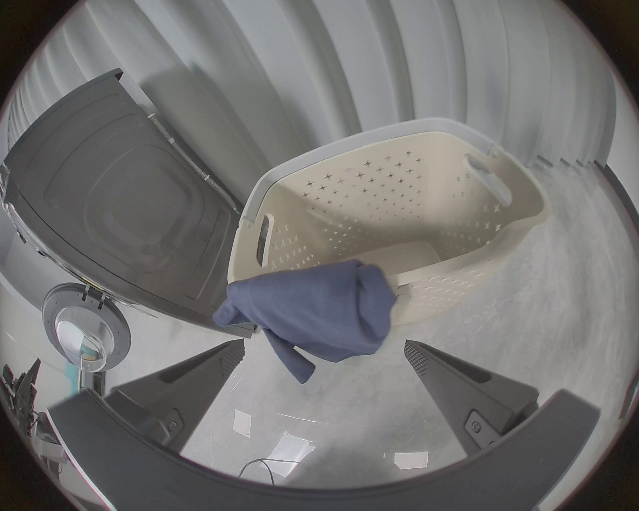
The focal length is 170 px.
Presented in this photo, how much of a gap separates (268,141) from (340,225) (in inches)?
14.03

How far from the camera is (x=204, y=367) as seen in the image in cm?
6.1

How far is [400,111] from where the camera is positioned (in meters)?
0.368

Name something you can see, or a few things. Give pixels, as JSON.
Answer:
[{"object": "thin cable", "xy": [263, 461]}]

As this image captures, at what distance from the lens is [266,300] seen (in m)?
0.155

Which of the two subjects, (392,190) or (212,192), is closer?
(392,190)

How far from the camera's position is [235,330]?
1.497ft

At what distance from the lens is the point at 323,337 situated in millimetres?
178

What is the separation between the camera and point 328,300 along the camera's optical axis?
146 millimetres

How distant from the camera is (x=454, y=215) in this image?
0.297 m

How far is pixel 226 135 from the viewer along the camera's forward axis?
0.477 meters

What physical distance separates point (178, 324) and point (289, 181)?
0.963 m

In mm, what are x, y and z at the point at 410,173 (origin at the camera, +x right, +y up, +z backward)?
(182, 165, -303)

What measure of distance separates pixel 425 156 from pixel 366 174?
0.395ft

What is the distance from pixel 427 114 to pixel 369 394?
801mm

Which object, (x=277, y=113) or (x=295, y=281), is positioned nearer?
(x=295, y=281)

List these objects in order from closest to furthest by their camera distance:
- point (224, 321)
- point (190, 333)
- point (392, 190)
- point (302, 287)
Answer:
point (302, 287), point (224, 321), point (392, 190), point (190, 333)

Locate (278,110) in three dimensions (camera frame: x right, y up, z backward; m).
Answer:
(-0.129, 0.451, -0.433)
